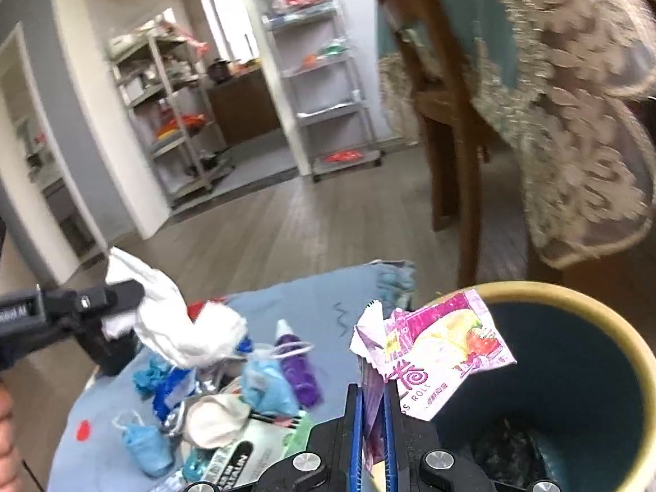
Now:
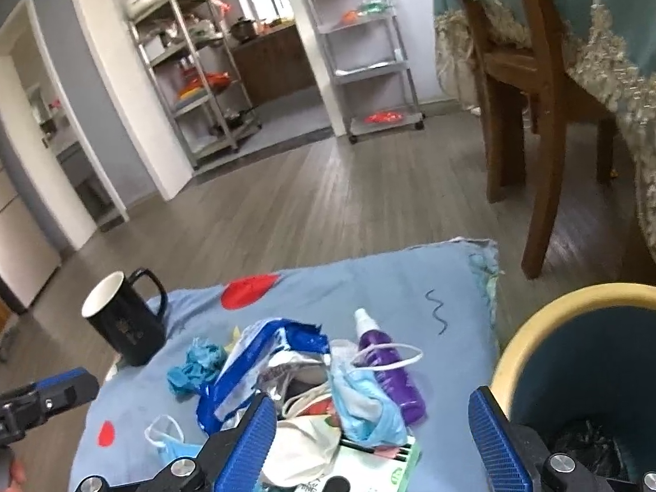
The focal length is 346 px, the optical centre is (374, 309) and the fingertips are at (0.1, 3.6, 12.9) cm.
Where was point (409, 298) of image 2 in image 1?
[323, 309]
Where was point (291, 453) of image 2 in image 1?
[211, 421]
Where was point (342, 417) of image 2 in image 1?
[244, 389]
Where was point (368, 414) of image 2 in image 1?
[259, 385]
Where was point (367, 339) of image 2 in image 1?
[282, 340]
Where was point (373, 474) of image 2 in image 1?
[271, 439]
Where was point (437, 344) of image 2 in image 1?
[337, 343]
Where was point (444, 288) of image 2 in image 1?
[353, 301]
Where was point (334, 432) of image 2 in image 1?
[245, 407]
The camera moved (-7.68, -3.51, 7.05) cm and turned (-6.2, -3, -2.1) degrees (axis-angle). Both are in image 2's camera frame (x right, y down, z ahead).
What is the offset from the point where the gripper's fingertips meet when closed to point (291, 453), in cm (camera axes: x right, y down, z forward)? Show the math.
Match in image 1: (211, 421)
Lens distortion: large, but it has little effect on this depth
With the camera's turn undone = (211, 421) rotated by (6.2, 3, 2.1) degrees = (234, 374)
Parallax in y = 374 - 453 = -79 px
Pixels from centre = 374 - 309 = 65 px
Depth = (focal length × move down - pixels from centre × move ahead) / parallax = (346 × (-3.51) - 65 × 7.05) / (-79) = (-1214.46 - 458.25) / (-79) = -1672.71 / (-79) = 21.2 cm
Right of the camera ≈ -5.5 cm
Down from the camera ≈ 9.6 cm
Offset = (right, down, depth) - fingertips = (-5.5, 9.6, 21.2) - (0.1, 3.6, 12.9) = (-5.6, 6.0, 8.3) cm
Between the fingers? no
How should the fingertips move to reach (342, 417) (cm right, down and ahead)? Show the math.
Match in image 1: (244, 389)
Lens distortion: too large to triangulate
Depth by eye ≈ 21.0 cm
Right of the camera ≈ -2.0 cm
Down from the camera ≈ 6.8 cm
Offset = (right, down, depth) - fingertips = (-2.0, 6.8, 21.0) - (0.1, 3.6, 12.9) = (-2.1, 3.2, 8.1) cm
Between the fingers? no
